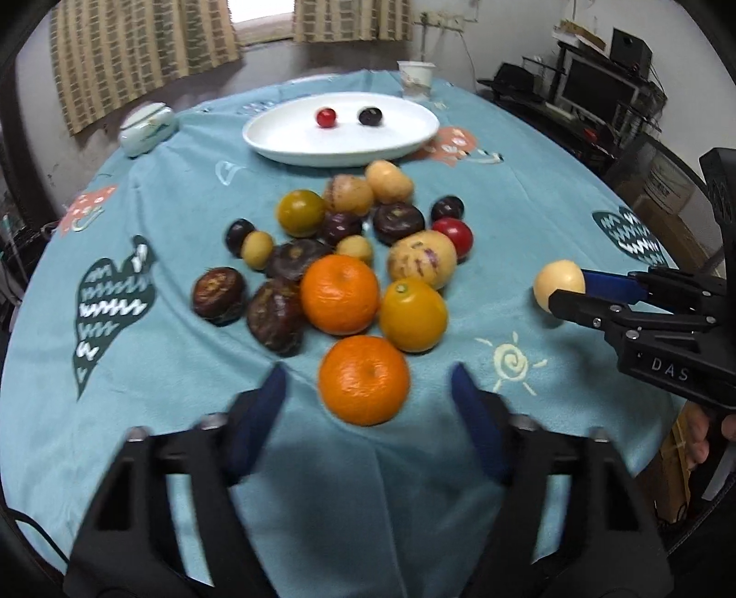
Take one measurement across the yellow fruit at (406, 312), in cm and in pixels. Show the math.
Actual size ~ 3.7 cm
Opposite edges: (383, 298), (443, 334)
Apparent size = sqrt((443 - 383)**2 + (334 - 298)**2) = 70 px
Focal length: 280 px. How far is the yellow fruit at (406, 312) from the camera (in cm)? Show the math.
Distance from the camera = focal length * actual size / apparent size = 280 * 3.7 / 70 = 14.8 cm
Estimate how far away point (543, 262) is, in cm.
20.5
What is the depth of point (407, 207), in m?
0.216
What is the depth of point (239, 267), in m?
0.201
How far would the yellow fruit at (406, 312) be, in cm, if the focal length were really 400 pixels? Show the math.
Distance from the camera = focal length * actual size / apparent size = 400 * 3.7 / 70 = 21.1 cm
